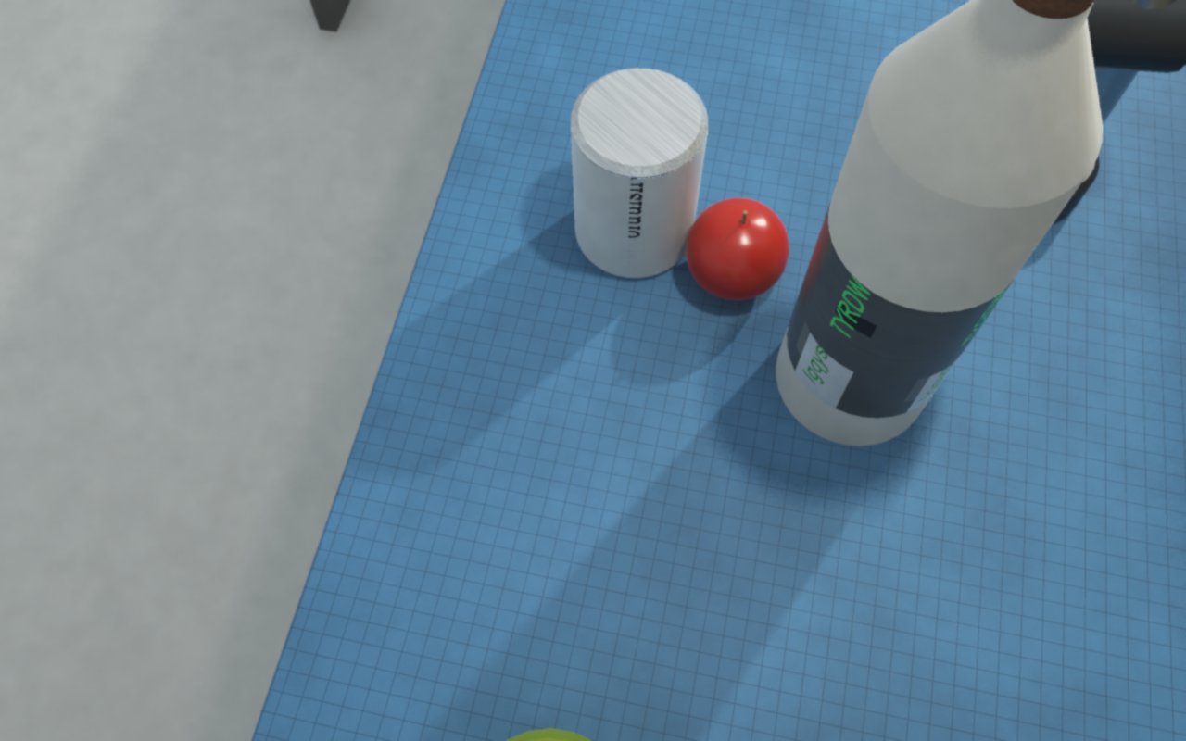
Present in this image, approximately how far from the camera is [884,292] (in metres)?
0.439

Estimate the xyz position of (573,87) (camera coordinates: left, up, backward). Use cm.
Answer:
(1.4, 19.3, -69.5)

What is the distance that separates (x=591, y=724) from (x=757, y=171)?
35.9cm

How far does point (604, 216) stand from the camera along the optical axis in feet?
1.880

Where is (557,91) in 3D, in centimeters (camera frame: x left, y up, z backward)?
(2.4, 19.0, -69.4)

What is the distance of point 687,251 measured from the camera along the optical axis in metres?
0.600

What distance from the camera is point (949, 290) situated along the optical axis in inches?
16.64

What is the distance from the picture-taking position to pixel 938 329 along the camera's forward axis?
1.487 ft

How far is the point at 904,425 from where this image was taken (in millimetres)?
568

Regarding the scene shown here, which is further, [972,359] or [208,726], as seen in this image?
[208,726]

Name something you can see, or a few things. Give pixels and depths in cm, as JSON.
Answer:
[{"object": "can", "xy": [637, 169], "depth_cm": 53.1}]

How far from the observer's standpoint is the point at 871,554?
0.551 metres

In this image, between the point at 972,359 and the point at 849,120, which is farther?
the point at 849,120

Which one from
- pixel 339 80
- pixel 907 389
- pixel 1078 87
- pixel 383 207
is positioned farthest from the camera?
pixel 339 80

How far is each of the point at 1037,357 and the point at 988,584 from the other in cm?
14.4

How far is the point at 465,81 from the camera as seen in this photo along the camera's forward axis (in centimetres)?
192.4

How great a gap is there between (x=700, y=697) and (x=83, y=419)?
1.408 metres

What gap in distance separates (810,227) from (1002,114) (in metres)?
0.294
